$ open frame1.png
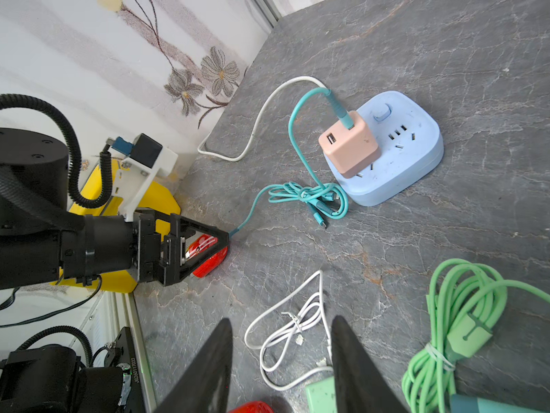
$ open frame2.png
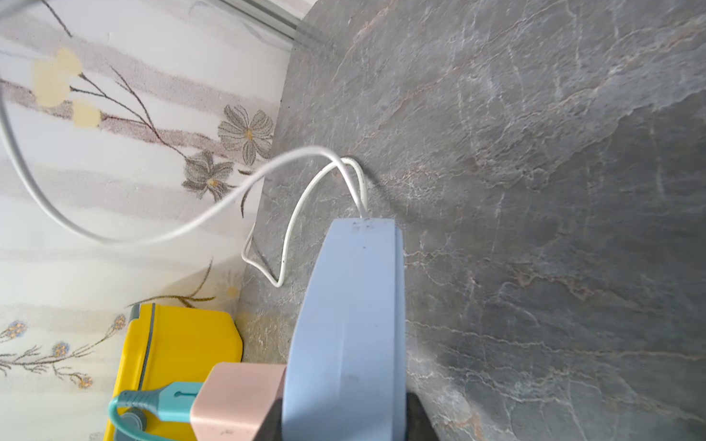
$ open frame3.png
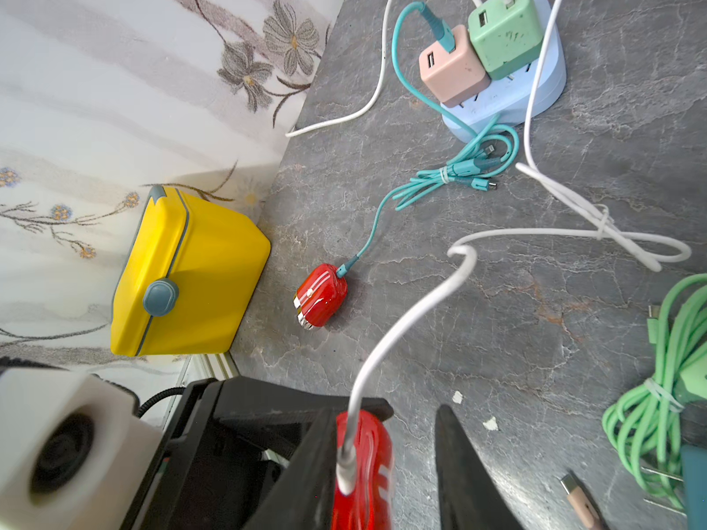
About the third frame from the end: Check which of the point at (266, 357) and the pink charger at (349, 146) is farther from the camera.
point at (266, 357)
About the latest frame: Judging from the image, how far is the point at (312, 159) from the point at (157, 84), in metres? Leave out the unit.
0.260
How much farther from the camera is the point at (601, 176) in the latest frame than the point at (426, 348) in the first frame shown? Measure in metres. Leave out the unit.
0.028
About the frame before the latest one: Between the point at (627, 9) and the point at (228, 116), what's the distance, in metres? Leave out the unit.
0.587
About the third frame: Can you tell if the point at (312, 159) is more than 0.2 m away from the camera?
yes
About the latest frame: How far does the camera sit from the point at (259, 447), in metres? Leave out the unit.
0.159
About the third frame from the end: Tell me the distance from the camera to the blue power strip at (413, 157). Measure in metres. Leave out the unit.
0.199
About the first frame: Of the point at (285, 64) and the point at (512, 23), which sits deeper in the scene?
point at (285, 64)
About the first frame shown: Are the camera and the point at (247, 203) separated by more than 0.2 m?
yes
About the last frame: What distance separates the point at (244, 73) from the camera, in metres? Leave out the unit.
0.539
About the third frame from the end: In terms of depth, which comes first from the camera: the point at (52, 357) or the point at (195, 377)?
point at (195, 377)
